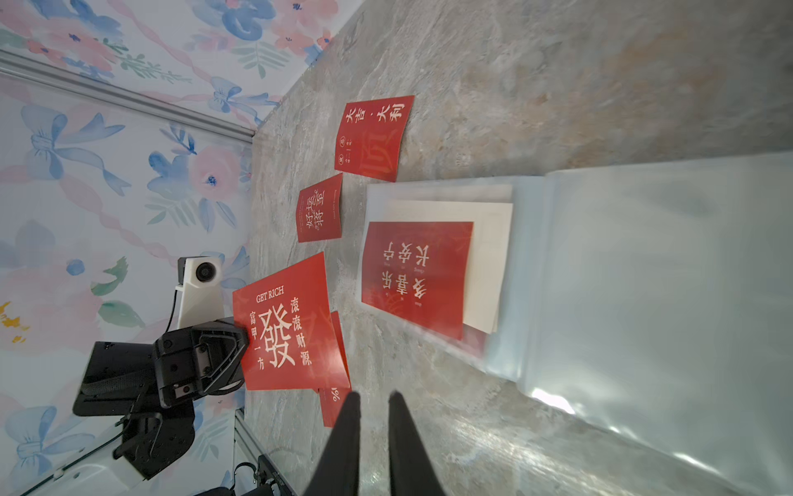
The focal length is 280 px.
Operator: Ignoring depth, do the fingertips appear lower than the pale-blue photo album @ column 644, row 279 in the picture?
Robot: Yes
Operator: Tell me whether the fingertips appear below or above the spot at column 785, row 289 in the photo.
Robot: Below
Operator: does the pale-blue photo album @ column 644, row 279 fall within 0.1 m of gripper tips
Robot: No
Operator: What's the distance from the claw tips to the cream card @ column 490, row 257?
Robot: Approximately 0.156 m
